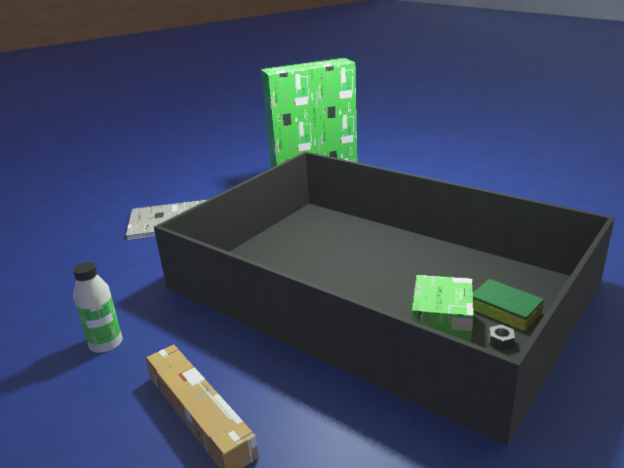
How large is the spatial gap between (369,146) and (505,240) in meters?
0.644

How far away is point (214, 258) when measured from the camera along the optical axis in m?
0.860

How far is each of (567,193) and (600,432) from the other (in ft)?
2.237

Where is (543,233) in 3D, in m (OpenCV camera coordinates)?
(0.381, -0.001, 0.941)

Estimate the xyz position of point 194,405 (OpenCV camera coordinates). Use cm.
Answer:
(-14.1, 20.5, 68.6)

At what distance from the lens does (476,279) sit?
0.950 meters

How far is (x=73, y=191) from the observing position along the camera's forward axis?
1397mm

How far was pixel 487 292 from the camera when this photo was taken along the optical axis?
0.868 meters

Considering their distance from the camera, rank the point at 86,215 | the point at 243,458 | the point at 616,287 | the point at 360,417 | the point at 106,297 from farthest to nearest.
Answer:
the point at 86,215 → the point at 616,287 → the point at 106,297 → the point at 360,417 → the point at 243,458

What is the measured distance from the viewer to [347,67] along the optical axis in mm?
1157

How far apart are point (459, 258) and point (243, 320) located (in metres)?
0.400

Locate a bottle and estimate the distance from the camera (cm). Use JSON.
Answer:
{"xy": [96, 309], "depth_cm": 81.0}

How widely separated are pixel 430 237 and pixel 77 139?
120.3cm

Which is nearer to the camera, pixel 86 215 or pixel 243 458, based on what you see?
pixel 243 458

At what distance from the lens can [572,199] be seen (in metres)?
1.199

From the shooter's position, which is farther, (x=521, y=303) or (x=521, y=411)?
(x=521, y=303)

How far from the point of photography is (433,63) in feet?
7.892

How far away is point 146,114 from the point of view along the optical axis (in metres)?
1.971
